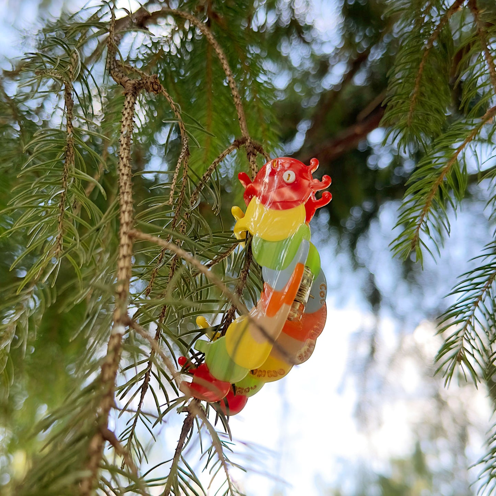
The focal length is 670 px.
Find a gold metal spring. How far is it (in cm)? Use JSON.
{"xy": [301, 295], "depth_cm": 23.5}
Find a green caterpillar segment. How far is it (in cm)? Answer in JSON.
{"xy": [278, 249], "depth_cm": 22.8}
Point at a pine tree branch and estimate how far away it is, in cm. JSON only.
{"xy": [68, 156], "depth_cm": 23.7}
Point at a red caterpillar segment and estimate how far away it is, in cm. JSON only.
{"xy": [286, 185], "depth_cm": 23.6}
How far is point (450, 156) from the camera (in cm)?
28.7
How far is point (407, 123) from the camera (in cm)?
31.5
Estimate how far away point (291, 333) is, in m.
0.242
